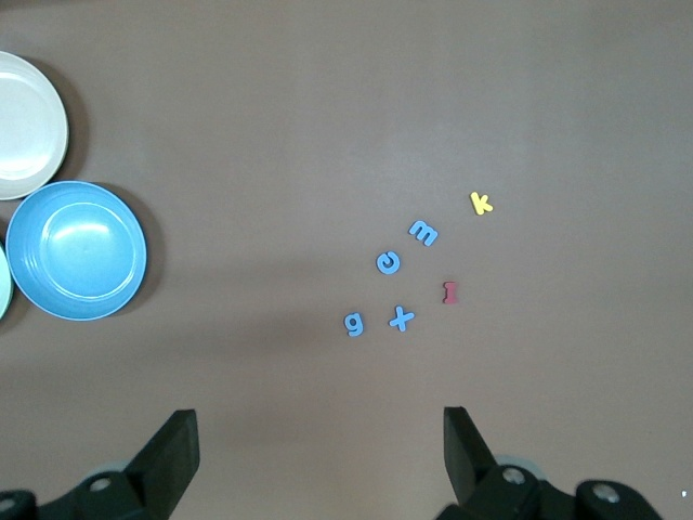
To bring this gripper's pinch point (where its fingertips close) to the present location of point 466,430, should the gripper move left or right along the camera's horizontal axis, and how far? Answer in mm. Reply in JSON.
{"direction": "right", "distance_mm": 47}

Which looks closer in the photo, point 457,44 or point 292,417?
point 457,44

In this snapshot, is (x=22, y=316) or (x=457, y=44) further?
(x=22, y=316)

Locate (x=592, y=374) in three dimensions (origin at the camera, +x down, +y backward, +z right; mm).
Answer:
(169, -624, 367)

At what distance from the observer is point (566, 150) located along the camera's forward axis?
0.587m

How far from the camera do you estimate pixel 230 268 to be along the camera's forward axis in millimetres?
611

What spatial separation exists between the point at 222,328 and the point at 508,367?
16.94 inches

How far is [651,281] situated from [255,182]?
59.3 centimetres

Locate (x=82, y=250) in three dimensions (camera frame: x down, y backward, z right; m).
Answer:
(-0.016, -0.607, -0.389)

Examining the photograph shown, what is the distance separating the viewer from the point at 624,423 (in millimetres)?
632

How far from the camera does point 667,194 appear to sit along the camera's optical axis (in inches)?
23.33

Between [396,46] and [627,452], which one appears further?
[627,452]

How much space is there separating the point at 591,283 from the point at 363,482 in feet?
1.503

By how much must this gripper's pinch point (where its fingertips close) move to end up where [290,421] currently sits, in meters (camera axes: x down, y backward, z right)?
(0.185, -0.474, -0.078)

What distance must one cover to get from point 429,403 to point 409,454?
0.087 m

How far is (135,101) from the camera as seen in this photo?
586 millimetres

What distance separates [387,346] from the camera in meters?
0.622

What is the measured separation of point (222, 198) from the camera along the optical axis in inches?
23.62

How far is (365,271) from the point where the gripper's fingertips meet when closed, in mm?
450

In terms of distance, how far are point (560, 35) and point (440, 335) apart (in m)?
0.450

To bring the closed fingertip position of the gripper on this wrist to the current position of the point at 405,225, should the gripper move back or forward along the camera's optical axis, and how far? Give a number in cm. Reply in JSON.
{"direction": "forward", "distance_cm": 43.8}

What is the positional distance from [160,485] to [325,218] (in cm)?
49.9

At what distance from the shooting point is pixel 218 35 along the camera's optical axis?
1.885ft

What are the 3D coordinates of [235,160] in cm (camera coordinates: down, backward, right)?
(-14.3, -59.4, -16.1)

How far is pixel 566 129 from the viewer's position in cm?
58.4
